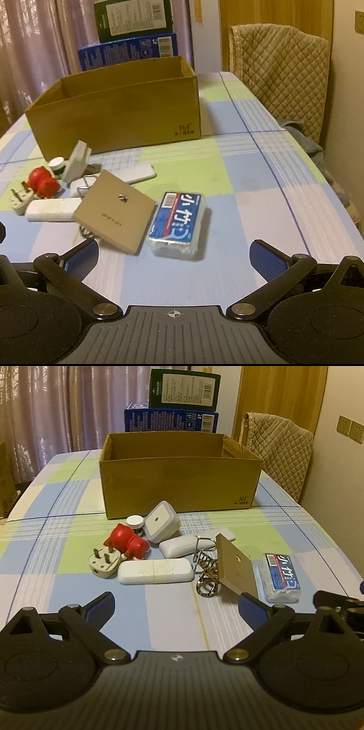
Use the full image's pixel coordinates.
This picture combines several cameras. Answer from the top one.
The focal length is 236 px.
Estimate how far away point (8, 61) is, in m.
1.298
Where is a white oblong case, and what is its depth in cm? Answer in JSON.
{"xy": [53, 209], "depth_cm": 32.4}
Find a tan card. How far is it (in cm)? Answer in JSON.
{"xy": [114, 212], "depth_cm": 28.2}
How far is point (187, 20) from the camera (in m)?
1.272
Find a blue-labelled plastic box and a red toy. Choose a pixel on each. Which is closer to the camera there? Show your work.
Blue-labelled plastic box: at (178, 222), depth ≈ 26.5 cm
Red toy: at (44, 183), depth ≈ 34.9 cm
Comparison: 26.5 < 34.9
Closer to the camera: blue-labelled plastic box
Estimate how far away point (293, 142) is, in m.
0.420
